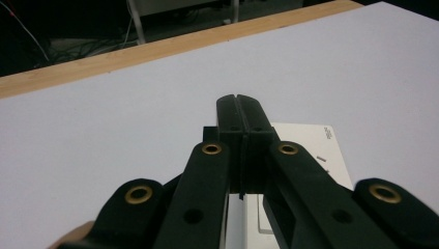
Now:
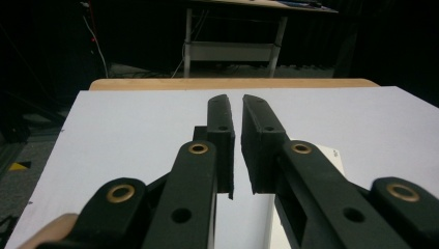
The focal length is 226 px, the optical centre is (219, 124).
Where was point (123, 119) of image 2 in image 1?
[12, 148]
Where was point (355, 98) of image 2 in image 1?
[337, 29]
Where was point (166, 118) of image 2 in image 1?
[80, 129]
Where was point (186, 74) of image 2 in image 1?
[141, 35]
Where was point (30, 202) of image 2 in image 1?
out of view
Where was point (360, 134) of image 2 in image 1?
[353, 84]
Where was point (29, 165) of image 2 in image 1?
out of view
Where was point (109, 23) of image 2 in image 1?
out of view
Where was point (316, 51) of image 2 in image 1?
out of view
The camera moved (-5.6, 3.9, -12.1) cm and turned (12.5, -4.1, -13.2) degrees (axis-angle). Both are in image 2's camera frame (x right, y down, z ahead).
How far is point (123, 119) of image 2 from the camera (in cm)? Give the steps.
Same point in image 1: (12, 148)
Lens distortion: small
Without the rotation = (12, 148) rotated by (-12.5, 4.1, 13.2) degrees = (30, 151)
Shift in x = 30 - 123 = -93 px
Pixels from centre = 30 - 219 = -189 px
Depth = (focal length * move right - pixels from centre * move ahead) / shift = (226 * (-5.6) - (-189) * (-12.1)) / (-93) = (-1265.6 - 2286.9) / (-93) = -3552.5 / (-93) = 38.2 cm
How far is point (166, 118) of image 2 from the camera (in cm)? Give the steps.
Same point in image 1: (80, 129)
Lens distortion: small
Without the rotation = (80, 129) rotated by (-12.5, 4.1, 13.2) degrees = (97, 148)
Shift in x = 97 - 166 = -69 px
Pixels from centre = 97 - 219 = -122 px
Depth = (focal length * move right - pixels from centre * move ahead) / shift = (226 * (-5.6) - (-122) * (-12.1)) / (-69) = (-1265.6 - 1476.2) / (-69) = -2741.8 / (-69) = 39.7 cm
